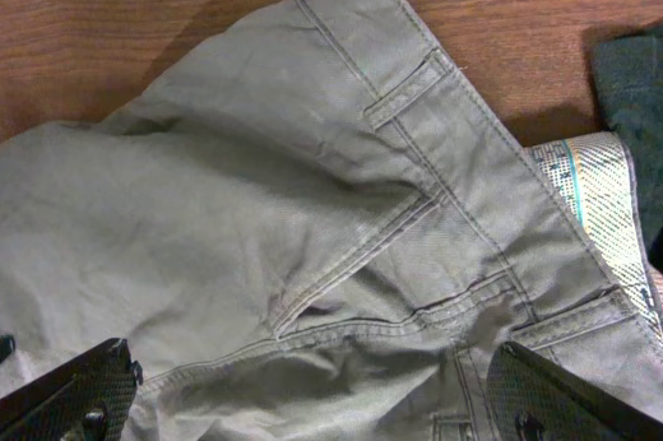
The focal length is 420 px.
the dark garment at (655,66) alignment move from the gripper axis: 6.0 inches right, then 2.1 inches up.
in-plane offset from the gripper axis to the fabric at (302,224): 0.2 inches left, then 1.2 inches down.
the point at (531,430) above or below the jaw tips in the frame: Below.
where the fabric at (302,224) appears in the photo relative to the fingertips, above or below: Above.
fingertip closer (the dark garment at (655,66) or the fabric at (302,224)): The fabric.
